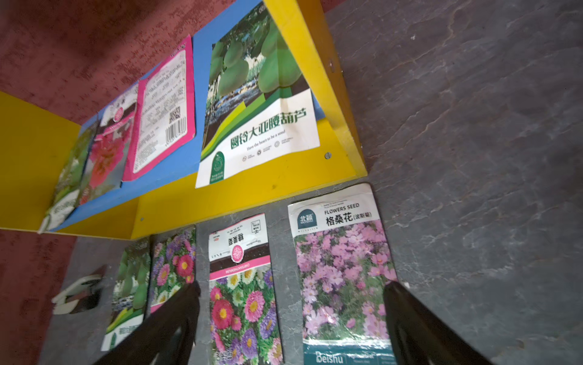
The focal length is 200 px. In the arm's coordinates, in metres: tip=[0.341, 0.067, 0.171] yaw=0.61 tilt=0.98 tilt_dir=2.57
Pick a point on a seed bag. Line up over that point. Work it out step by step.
Seed bag: at (345, 264)
Spot straight below the gripper: (358, 284)
Gap right in the image: about -0.012 m
Gap up in the image: about 0.019 m
Image right, in the arm's axes = (cos(yaw), sin(yaw)) = (cos(0.61), sin(0.61)) = (0.820, 0.573)
Image up, in the arm's axes = (-sin(yaw), cos(yaw)) = (-0.573, 0.820)
Move = gap right * image right + gap up * image up = -0.012 * (0.820, 0.573) + 0.019 * (-0.573, 0.820) = (-0.021, 0.009) m
New position = tip + move = (0.341, 0.067) + (-0.021, 0.009) = (0.320, 0.076) m
Length of the move = sqrt((-0.021)^2 + 0.009^2) = 0.023 m
Already lined up (within 0.02 m)? 0.023 >= 0.02, so no
